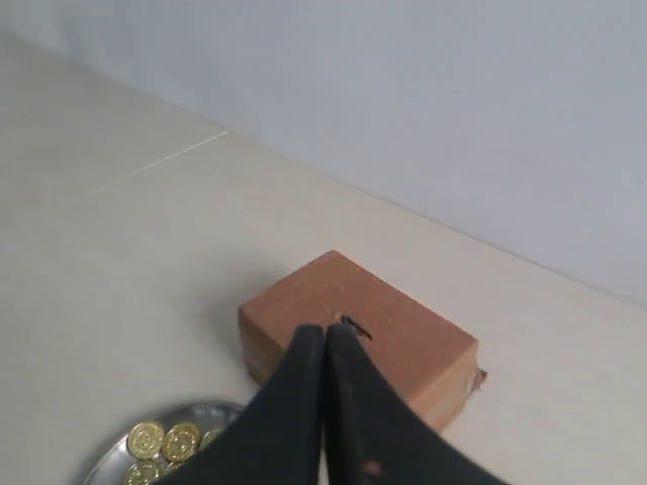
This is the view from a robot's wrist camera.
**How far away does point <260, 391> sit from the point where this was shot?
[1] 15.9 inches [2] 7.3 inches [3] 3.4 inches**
3

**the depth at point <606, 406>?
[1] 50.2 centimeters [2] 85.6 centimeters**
1

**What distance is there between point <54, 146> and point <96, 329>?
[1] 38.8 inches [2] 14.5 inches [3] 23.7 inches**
3

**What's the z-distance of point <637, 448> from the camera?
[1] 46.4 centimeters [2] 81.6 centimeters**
1

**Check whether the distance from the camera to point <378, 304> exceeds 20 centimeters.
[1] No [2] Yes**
2

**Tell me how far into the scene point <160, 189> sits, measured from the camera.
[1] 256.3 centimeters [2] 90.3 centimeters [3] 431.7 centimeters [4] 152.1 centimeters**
2

